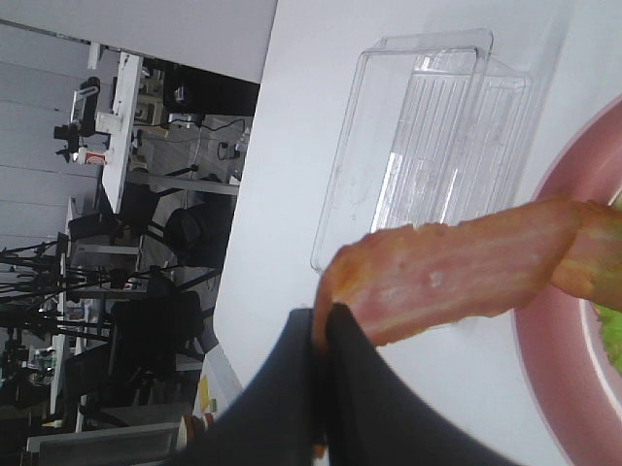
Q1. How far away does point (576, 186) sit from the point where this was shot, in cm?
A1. 24.6 centimetres.

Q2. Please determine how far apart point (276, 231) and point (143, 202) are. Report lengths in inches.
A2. 102.1 inches.

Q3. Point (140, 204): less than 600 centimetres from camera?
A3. Yep.

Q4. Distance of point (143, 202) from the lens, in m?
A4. 2.993 metres.

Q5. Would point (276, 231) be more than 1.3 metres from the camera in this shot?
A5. Nope.

